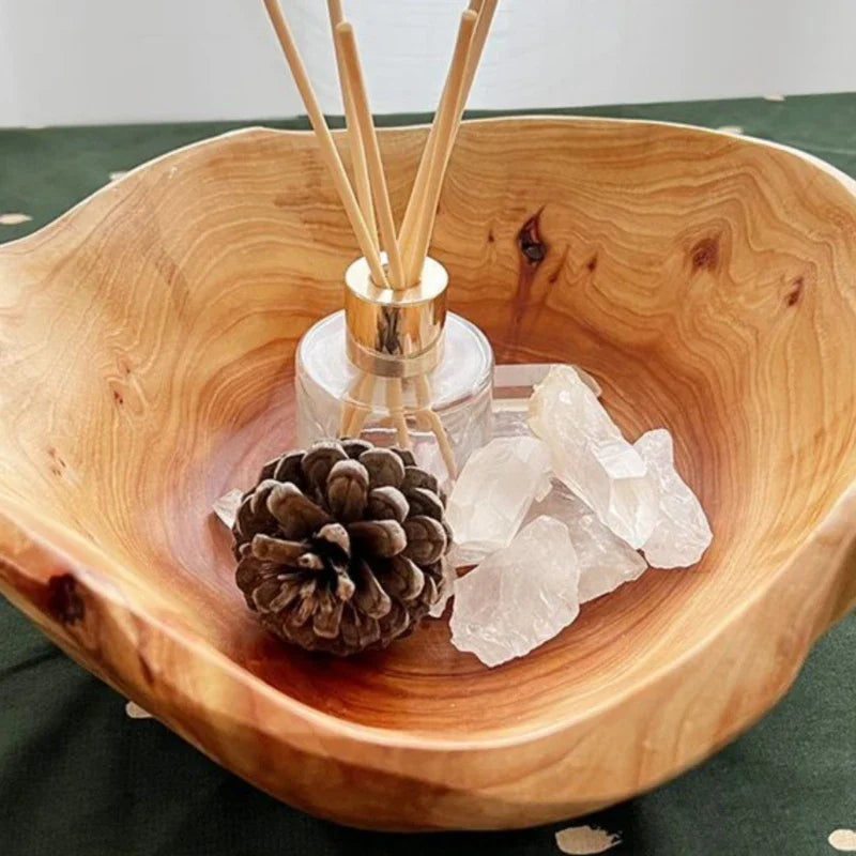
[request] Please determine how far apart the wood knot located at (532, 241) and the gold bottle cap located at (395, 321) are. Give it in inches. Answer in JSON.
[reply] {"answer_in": 4.0}
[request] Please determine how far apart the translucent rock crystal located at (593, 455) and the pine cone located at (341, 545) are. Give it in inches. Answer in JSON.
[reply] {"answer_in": 3.9}
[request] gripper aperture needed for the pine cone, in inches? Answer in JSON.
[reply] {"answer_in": 2.4}
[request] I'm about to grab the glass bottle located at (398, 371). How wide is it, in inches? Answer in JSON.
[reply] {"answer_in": 2.5}
